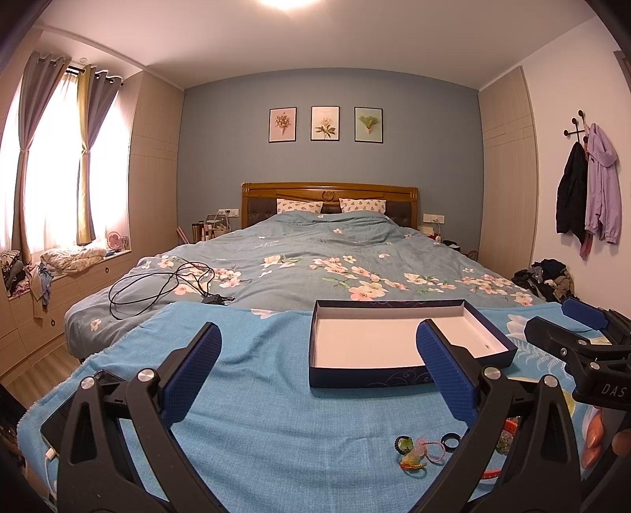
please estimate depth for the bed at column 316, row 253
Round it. 41 inches
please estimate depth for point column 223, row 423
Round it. 7 inches
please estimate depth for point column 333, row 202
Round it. 91 inches
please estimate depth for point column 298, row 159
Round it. 93 inches
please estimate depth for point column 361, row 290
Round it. 27 inches
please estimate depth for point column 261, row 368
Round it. 11 inches
